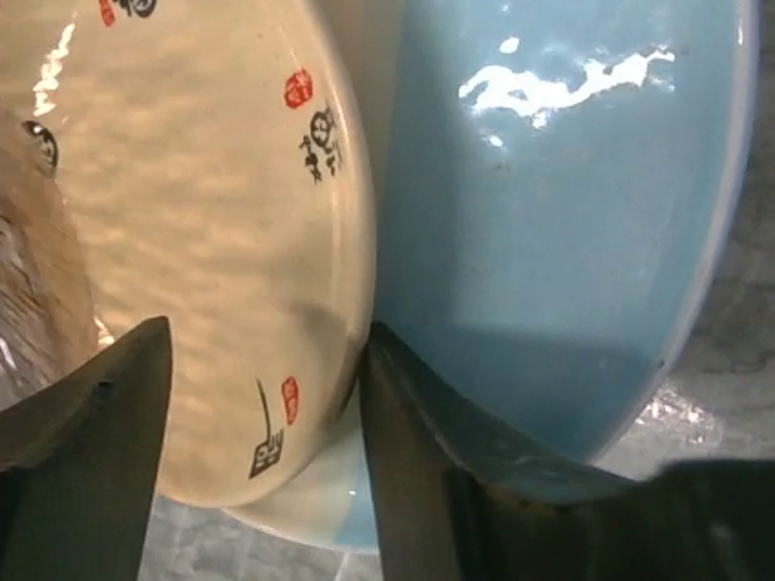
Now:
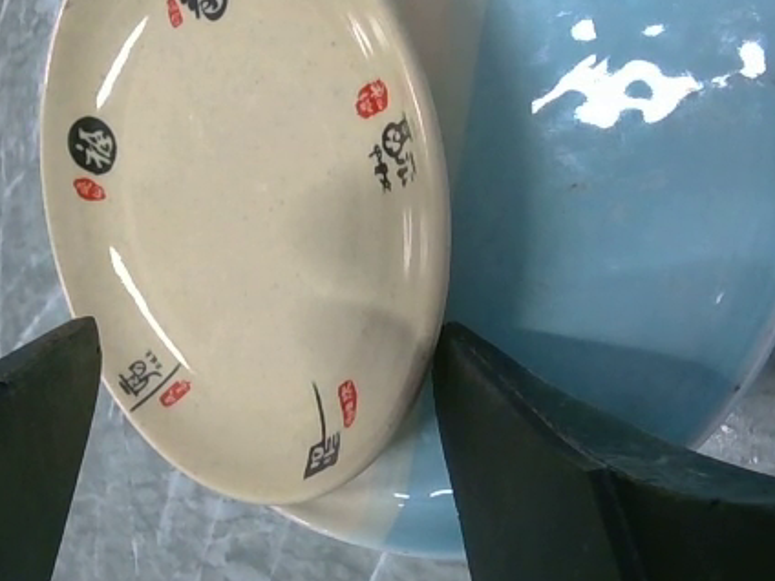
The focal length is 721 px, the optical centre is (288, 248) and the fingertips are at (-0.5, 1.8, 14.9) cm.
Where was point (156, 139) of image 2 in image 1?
[95, 140]
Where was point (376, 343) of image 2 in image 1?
[314, 338]
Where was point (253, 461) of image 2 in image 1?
[203, 462]
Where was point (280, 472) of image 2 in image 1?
[227, 473]
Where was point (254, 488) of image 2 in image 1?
[204, 491]
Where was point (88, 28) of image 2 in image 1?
[22, 29]
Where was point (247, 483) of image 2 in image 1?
[197, 486]
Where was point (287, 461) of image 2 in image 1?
[234, 461]
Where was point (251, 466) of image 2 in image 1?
[202, 468]
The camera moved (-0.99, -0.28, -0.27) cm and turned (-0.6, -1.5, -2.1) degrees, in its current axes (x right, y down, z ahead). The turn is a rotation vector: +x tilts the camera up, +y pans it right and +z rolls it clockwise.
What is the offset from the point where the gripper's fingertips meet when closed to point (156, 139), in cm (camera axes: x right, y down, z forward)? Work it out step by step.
Same point in image 1: (95, 140)
Lens distortion: small
With the camera's turn undone = (95, 140) rotated by (0.6, 1.5, 2.1) degrees = (119, 126)
Shift in x = 119 - 156 = -37 px
Pixels from centre = 119 - 288 = -169 px
Depth = (focal length * move right - pixels from centre * move ahead) / shift = (721 * (-0.99) - (-169) * (-0.27)) / (-37) = (-713.79 - 45.63) / (-37) = -759.42 / (-37) = 20.5 cm
Right of the camera = (x - centre x) * depth / focal length = (156 - 288) * 20.5 / 721 = -3.8 cm
Down from the camera = (y - centre y) * depth / focal length = (139 - 248) * 20.5 / 721 = -3.1 cm
From the fingertips = (right, down, depth) - fingertips = (-3.8, -3.1, 20.5) - (-0.5, 1.8, 14.9) = (-3.3, -4.9, 5.6) cm
Would closing now pinch that exact spot? no
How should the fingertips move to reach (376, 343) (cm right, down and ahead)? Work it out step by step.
Same point in image 1: (314, 338)
Lens distortion: small
With the camera's turn undone = (314, 338) rotated by (0.6, 1.5, 2.1) degrees = (330, 332)
Shift in x = 330 - 376 = -46 px
Pixels from centre = 330 - 288 = 42 px
Depth = (focal length * move right - pixels from centre * move ahead) / shift = (721 * (-0.99) - 42 * (-0.27)) / (-46) = (-713.79 - (-11.34)) / (-46) = -702.45 / (-46) = 15.3 cm
Right of the camera = (x - centre x) * depth / focal length = (376 - 288) * 15.3 / 721 = 1.9 cm
Down from the camera = (y - centre y) * depth / focal length = (343 - 248) * 15.3 / 721 = 2.0 cm
From the fingertips = (right, down, depth) - fingertips = (1.9, 2.0, 15.3) - (-0.5, 1.8, 14.9) = (2.4, 0.2, 0.4) cm
Would closing now pinch that exact spot? maybe
